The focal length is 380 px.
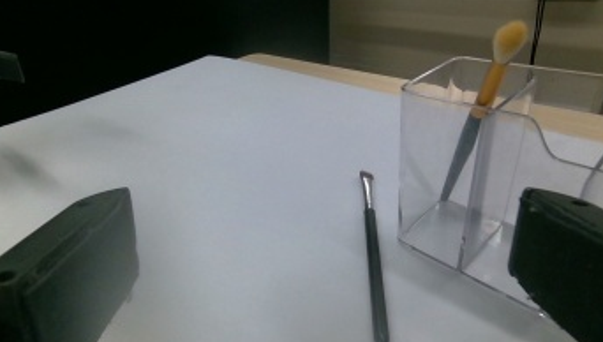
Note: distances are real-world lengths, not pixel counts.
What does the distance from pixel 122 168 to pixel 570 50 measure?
1.386 m

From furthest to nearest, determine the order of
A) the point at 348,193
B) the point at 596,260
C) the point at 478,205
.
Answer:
the point at 348,193 → the point at 478,205 → the point at 596,260

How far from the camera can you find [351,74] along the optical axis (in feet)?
1.902

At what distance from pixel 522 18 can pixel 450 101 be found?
135.4 centimetres

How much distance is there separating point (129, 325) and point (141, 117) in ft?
1.047

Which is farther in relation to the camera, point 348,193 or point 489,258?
point 348,193

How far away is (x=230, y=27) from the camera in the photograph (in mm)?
1042

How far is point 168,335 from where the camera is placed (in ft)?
0.656

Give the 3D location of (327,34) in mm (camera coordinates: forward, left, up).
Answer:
(1422, -93, 504)

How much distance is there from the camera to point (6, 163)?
0.402 metres

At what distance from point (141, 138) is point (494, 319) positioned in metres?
0.369

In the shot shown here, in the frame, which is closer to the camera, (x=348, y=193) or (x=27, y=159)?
(x=348, y=193)

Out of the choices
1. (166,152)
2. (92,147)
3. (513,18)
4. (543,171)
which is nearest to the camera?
(543,171)

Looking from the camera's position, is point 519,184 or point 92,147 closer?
point 519,184

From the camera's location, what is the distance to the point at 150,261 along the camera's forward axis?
25.0 centimetres

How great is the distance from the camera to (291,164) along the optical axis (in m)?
0.336

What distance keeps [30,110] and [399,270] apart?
80.6 centimetres

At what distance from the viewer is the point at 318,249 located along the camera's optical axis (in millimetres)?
243

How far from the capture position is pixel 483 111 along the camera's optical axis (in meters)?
0.166

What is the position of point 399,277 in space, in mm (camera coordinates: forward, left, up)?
(218, -55, -60)

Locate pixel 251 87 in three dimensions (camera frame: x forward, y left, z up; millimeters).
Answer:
(511, 68, 112)

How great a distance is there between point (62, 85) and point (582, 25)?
4.671 ft

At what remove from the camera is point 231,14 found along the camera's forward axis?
1.039 meters
